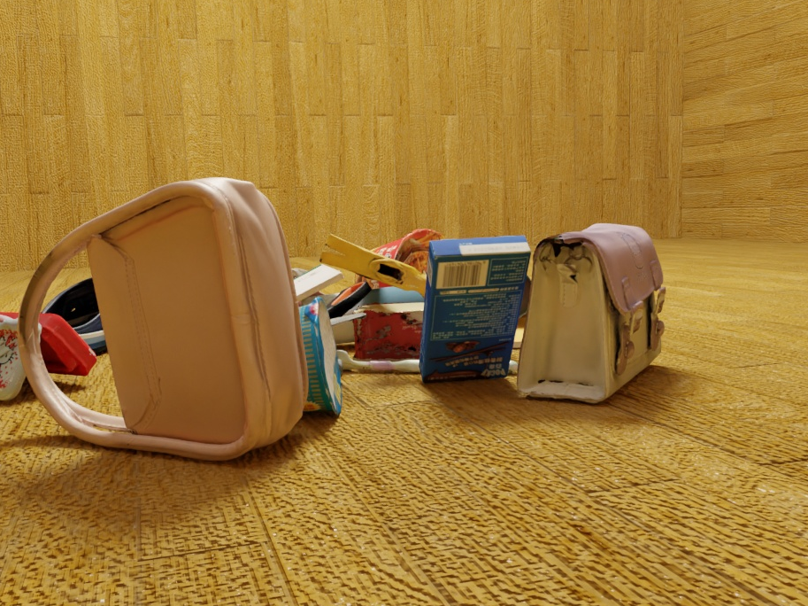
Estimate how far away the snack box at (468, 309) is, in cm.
73.5
